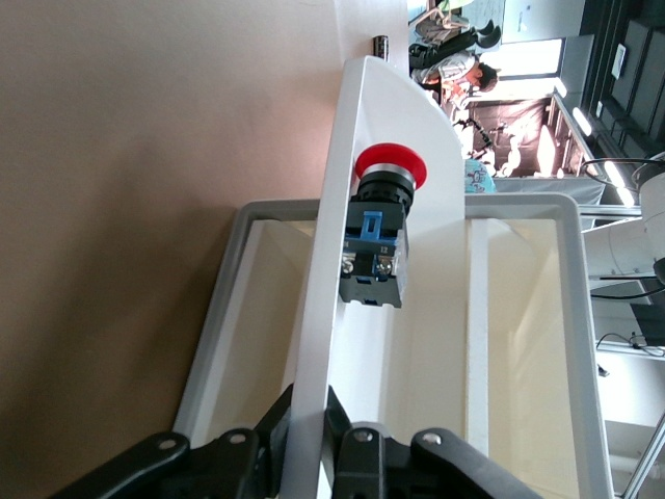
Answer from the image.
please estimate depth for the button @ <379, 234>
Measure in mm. Estimated at 202 mm.
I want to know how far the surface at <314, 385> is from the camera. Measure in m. Close to 0.142 m.
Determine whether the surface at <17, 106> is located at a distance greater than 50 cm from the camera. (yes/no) no
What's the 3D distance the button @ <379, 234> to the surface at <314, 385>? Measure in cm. Around 8.7 cm.
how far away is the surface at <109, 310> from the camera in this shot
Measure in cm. Roughly 24.7 cm.
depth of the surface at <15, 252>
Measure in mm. It's about 193 mm away.
